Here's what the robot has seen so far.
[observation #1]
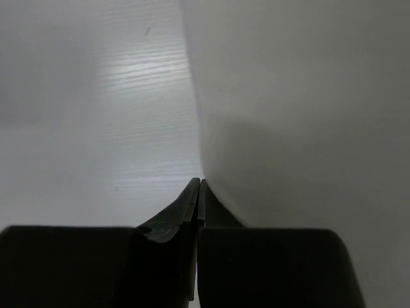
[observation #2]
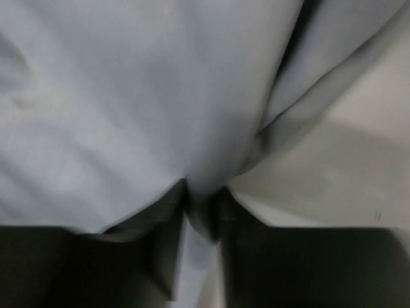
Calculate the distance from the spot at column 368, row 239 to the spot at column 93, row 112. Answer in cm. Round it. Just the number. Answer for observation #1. 31
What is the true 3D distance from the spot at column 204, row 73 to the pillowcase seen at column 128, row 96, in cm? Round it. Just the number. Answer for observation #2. 5
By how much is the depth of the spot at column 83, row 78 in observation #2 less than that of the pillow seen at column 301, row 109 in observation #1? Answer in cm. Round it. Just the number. 6
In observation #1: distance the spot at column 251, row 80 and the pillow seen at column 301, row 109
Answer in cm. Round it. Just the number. 5
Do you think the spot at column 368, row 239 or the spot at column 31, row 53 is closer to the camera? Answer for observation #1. spot at column 31, row 53
